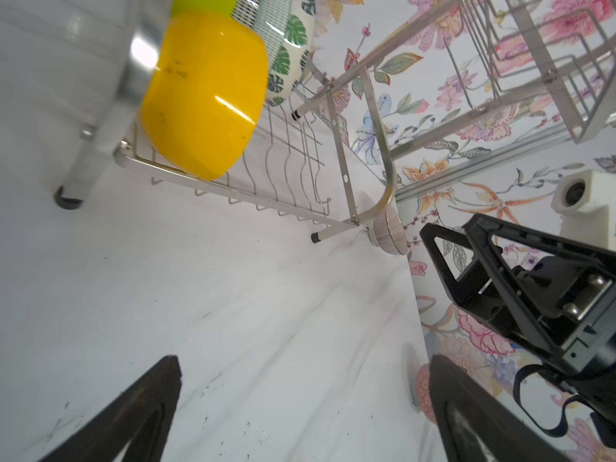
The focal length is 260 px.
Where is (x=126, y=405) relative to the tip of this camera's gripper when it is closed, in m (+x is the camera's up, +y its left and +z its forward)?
(0.005, 0.047, -0.025)

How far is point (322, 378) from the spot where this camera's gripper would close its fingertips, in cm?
29.4

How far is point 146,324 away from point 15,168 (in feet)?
0.44

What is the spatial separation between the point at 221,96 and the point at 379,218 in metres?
0.48

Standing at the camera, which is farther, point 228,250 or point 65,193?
point 228,250

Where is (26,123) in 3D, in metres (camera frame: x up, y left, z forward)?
(0.072, 0.201, 0.181)

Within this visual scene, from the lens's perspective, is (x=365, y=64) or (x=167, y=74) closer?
(x=167, y=74)

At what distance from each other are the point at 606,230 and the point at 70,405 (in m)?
0.38

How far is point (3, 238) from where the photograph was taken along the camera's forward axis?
6.25 inches

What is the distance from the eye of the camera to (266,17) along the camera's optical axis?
0.23 meters

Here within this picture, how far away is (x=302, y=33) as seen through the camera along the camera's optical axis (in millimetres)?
253

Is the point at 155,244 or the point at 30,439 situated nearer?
the point at 30,439

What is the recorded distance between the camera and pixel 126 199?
22.1 centimetres

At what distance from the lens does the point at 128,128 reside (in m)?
0.13

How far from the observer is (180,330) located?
227mm

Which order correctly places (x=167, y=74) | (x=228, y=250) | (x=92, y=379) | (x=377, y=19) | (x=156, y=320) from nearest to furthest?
(x=167, y=74) → (x=92, y=379) → (x=156, y=320) → (x=228, y=250) → (x=377, y=19)

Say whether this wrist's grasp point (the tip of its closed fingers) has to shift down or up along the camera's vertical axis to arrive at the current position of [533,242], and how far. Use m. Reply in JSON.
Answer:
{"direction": "up", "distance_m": 0.042}

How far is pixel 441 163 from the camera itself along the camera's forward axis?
2.731 feet

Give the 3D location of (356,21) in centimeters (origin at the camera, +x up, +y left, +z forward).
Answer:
(36.6, -9.0, 47.6)

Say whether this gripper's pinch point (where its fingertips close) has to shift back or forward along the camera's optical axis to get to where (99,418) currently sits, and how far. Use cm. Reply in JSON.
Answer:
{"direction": "back", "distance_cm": 2.9}

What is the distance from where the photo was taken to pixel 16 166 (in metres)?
0.17

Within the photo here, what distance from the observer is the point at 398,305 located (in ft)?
2.11

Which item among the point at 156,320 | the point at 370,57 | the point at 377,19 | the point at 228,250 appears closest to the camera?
the point at 156,320

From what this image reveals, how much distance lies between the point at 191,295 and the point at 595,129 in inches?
14.96

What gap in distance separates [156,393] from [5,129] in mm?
213

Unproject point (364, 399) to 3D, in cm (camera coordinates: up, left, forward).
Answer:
(-24.9, -9.0, 41.8)

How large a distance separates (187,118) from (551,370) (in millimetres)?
309
